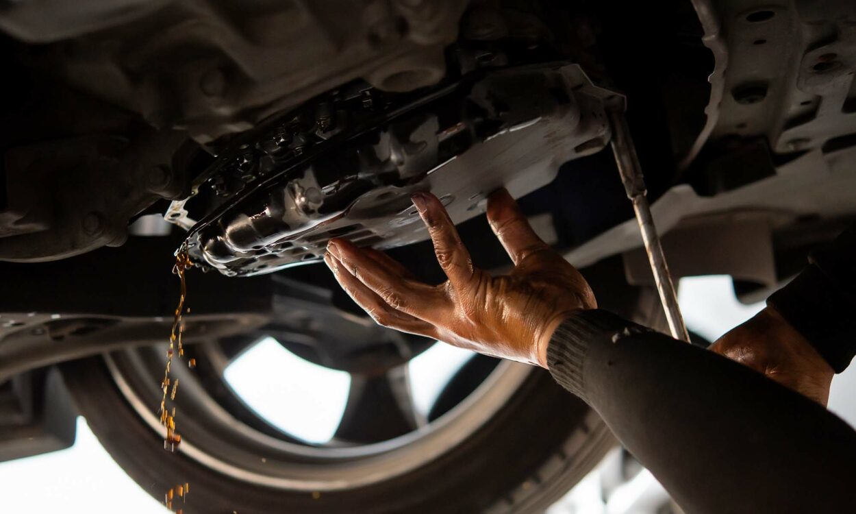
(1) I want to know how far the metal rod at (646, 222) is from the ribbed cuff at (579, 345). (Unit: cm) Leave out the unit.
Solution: 17.3
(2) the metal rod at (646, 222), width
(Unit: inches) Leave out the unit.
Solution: 0.4
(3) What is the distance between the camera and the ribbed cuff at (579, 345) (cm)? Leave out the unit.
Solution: 81.6
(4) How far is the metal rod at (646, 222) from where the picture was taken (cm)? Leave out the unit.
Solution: 95.2
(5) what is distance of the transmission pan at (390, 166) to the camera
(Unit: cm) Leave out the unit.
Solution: 86.3
